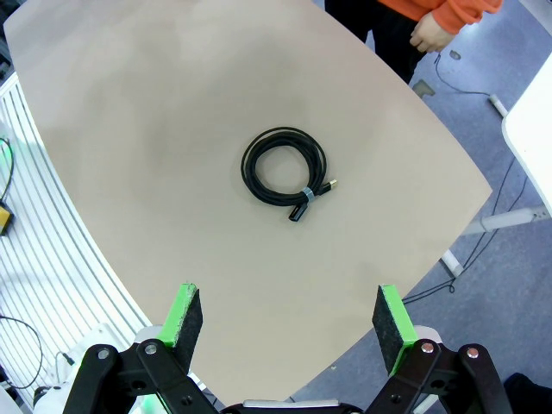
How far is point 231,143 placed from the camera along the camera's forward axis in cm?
48.5

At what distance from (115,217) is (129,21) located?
0.420m

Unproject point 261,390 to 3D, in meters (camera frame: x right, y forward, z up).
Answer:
(-0.025, 0.430, -0.270)

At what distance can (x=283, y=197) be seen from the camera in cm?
45.1

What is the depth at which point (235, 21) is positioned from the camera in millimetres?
525

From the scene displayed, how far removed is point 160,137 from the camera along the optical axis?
483 millimetres

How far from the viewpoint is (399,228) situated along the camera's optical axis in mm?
476

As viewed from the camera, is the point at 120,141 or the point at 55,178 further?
the point at 55,178

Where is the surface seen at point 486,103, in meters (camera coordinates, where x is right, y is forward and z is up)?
(1.266, 1.512, 0.677)

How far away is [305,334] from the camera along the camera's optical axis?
447 millimetres

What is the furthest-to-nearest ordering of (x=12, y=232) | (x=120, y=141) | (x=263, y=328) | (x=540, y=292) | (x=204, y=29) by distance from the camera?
1. (x=540, y=292)
2. (x=12, y=232)
3. (x=204, y=29)
4. (x=120, y=141)
5. (x=263, y=328)

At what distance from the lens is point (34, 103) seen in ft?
1.595

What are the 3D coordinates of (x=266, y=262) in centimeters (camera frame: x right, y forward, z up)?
(-1.6, 46.0, -7.1)

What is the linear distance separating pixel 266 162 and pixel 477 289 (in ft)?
4.696

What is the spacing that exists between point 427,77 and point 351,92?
1.358 meters

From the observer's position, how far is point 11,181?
1.990ft

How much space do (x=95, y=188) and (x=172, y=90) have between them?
0.702 feet

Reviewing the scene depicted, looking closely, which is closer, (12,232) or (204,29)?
(204,29)

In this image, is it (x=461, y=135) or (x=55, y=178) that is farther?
(x=461, y=135)

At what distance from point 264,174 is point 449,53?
1.790m

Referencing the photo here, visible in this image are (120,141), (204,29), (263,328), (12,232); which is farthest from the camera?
(12,232)

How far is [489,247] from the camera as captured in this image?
138.3 centimetres

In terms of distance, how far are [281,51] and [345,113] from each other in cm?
16.6
